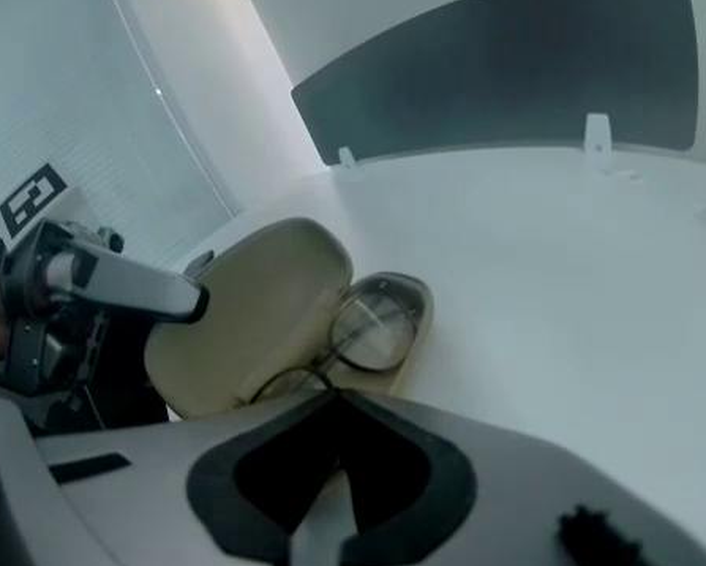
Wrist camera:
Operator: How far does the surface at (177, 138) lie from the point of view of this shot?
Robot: Looks like 22.4 in.
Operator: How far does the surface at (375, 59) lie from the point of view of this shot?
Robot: Looks like 13.7 in.
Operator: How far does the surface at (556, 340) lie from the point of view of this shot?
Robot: Looks like 4.7 in.
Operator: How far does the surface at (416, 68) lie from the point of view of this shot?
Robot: Looks like 12.8 in.
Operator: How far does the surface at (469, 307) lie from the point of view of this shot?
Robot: Looks like 6.5 in.
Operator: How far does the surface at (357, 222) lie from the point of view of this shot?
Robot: Looks like 13.2 in.
